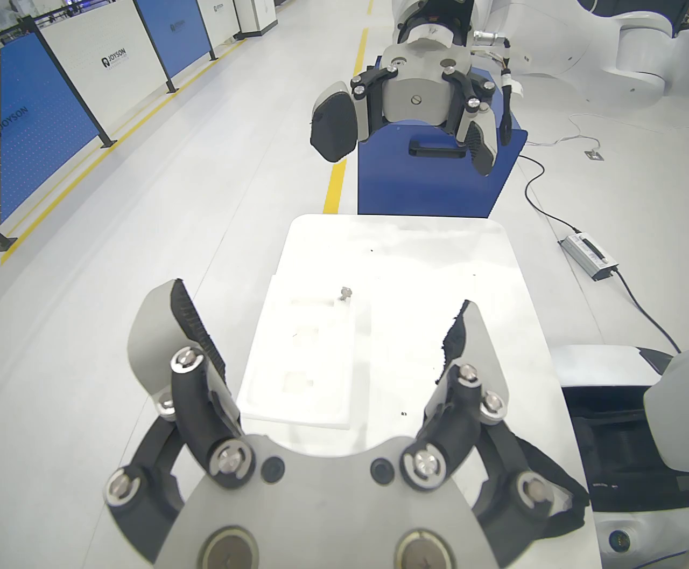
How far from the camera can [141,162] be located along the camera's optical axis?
2.335 meters

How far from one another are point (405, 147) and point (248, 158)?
190.6 centimetres

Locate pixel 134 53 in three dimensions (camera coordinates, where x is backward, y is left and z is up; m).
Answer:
(-2.750, 2.310, 2.786)

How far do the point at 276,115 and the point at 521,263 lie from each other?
8.654 ft

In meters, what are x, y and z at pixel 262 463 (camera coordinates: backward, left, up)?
(-0.060, 0.016, -0.042)

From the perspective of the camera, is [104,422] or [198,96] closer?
[104,422]

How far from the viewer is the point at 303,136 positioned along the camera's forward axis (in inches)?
91.26

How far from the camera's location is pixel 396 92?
0.674ft

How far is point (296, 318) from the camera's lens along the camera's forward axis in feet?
1.777

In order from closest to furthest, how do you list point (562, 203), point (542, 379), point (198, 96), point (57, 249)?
point (542, 379)
point (562, 203)
point (57, 249)
point (198, 96)

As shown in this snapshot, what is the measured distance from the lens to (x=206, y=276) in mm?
1460

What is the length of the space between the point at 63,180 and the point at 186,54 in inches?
108.59

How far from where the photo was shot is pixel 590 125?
214.0 cm

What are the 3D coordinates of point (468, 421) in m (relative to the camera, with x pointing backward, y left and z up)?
(-0.072, -0.040, -0.038)

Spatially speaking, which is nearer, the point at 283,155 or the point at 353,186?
the point at 353,186

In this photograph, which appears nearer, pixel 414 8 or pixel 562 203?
pixel 414 8

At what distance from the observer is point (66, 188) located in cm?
222.2

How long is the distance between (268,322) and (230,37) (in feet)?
21.549

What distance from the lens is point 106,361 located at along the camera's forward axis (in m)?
1.193

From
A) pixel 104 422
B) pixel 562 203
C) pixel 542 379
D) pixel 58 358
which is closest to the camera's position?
pixel 542 379

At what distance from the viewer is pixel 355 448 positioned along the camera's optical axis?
1.395 feet

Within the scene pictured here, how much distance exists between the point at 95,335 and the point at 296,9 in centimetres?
900.2

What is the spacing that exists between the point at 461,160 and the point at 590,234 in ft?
4.669
